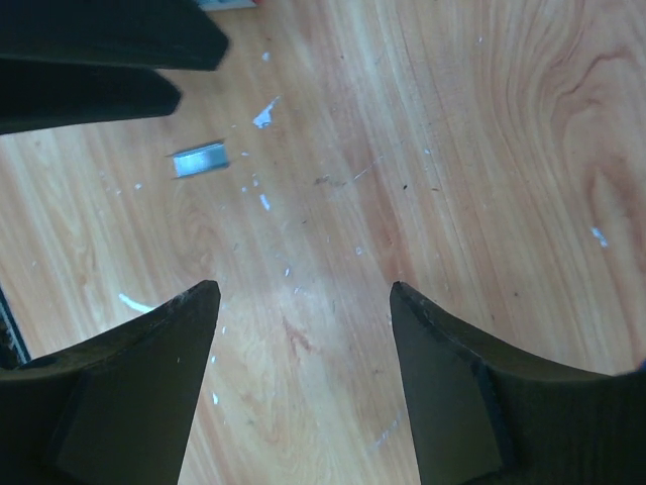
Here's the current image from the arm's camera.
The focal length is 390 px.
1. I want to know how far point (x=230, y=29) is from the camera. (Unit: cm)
Measured from the camera, point (x=230, y=29) is 19.1 centimetres away.
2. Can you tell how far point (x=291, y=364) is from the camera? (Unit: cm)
The range from the camera to point (x=291, y=364) is 21.8 centimetres.
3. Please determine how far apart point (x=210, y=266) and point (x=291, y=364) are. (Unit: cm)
A string stretched from point (x=210, y=266) to point (x=291, y=364) would measure 7.1 centimetres.
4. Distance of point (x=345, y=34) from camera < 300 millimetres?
Yes.
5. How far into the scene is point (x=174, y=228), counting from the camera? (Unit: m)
The distance between the lens and point (x=174, y=228) is 0.222 metres.
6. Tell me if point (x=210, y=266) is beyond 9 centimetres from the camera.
Yes.
